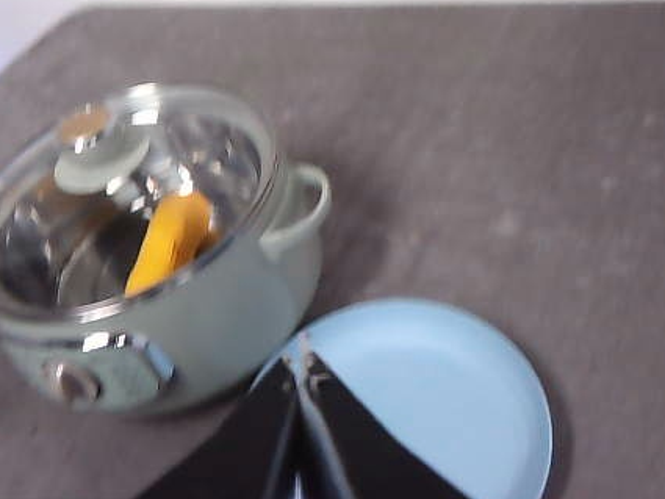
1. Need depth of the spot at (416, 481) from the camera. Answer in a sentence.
The estimated depth of the spot at (416, 481) from the camera is 8.7 cm.
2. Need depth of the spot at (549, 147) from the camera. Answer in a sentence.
The estimated depth of the spot at (549, 147) from the camera is 61.1 cm.
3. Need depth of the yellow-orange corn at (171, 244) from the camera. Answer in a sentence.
The estimated depth of the yellow-orange corn at (171, 244) from the camera is 52.4 cm.
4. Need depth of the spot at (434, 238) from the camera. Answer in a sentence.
The estimated depth of the spot at (434, 238) from the camera is 57.6 cm.
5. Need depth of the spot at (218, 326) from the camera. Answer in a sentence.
The estimated depth of the spot at (218, 326) from the camera is 45.3 cm.
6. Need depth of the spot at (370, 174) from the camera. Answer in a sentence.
The estimated depth of the spot at (370, 174) from the camera is 64.5 cm.
